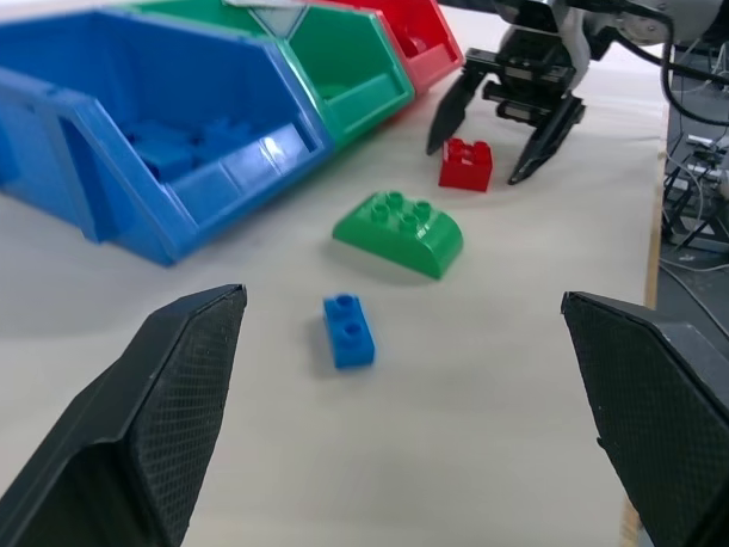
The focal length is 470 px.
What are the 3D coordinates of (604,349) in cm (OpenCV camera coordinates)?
(4.4, 1.4, 8.5)

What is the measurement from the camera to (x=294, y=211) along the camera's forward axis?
288mm

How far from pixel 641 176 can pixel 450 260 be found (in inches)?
8.20

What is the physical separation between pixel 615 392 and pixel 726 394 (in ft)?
0.07

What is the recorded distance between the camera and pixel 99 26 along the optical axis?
0.977 ft

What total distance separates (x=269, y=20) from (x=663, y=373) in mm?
428

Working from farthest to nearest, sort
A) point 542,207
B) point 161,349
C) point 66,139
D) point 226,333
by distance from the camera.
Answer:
1. point 542,207
2. point 66,139
3. point 226,333
4. point 161,349

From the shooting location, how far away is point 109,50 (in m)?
0.31

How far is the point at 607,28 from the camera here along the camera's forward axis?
1.070ft

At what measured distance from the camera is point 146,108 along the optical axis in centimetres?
33.2

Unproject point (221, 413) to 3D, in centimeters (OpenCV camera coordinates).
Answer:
(-2.7, 2.6, 8.8)

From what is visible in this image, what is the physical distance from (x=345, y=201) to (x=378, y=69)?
138 mm

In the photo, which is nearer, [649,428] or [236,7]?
[649,428]

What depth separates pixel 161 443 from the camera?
64mm

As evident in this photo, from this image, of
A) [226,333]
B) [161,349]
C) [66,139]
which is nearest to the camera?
[161,349]

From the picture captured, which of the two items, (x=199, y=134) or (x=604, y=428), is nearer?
(x=604, y=428)

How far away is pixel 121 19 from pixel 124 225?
0.16 meters

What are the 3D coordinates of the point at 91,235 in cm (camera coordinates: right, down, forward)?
(-13.0, -1.8, 22.4)

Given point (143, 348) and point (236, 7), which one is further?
point (236, 7)

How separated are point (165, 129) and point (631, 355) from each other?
0.34 metres

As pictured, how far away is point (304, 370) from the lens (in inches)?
7.69

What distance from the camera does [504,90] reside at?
0.36 meters

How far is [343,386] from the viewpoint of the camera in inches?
7.46
